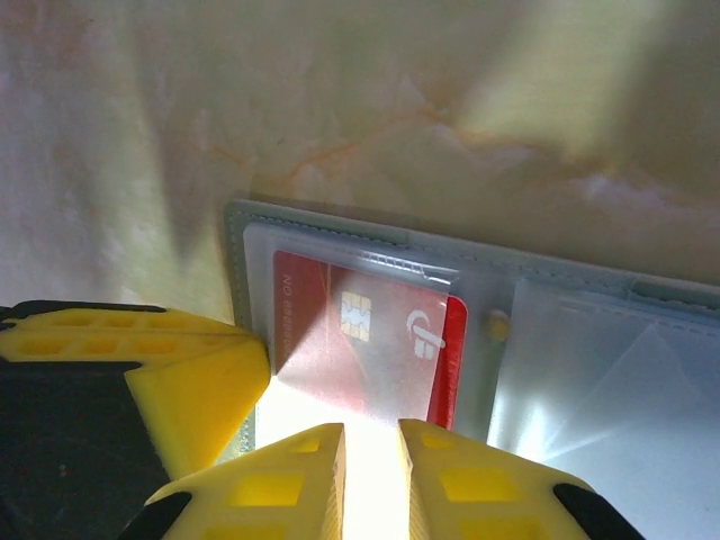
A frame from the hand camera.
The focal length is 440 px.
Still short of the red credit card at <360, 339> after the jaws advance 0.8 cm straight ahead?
Yes

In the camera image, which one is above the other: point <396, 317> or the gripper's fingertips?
Point <396, 317>

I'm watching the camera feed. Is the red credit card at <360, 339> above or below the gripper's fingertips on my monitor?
Above

